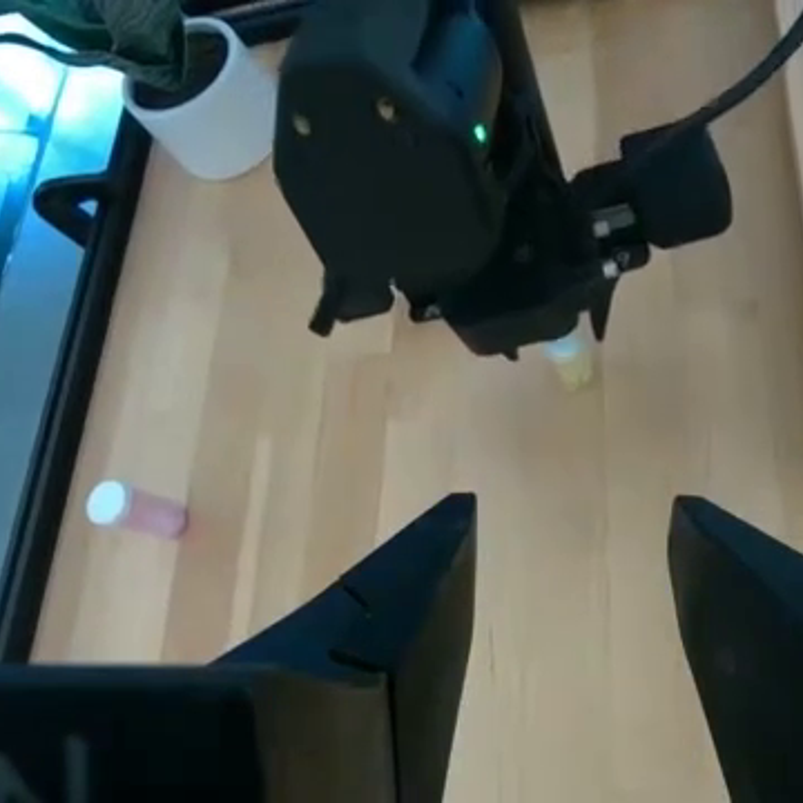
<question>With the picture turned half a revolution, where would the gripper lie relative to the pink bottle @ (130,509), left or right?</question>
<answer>left</answer>
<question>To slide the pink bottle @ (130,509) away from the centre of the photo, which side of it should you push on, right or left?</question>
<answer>right</answer>
